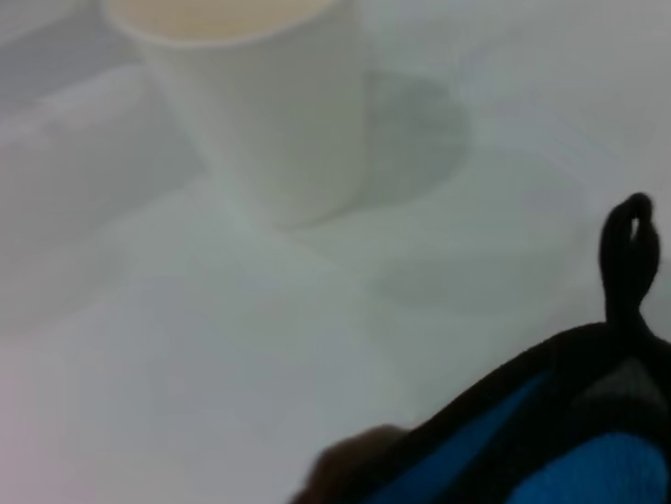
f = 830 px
Which is nearer to the camera, would you say: the cup seen at (x=256, y=64) or the point at (x=424, y=83)?
[A] the cup seen at (x=256, y=64) [B] the point at (x=424, y=83)
Answer: A
In three-dimensional space, how far apart are the cup seen at (x=256, y=64) and the point at (x=285, y=114)?
Answer: 0.9 in
Report the depth value at the point at (x=285, y=114).
[A] 4.6 in [B] 18.6 in [C] 9.3 in [D] 37.4 in
Answer: C
Now determine: the point at (x=388, y=70) or the point at (x=420, y=298), which is farther from the camera?
[A] the point at (x=388, y=70) [B] the point at (x=420, y=298)
Answer: A
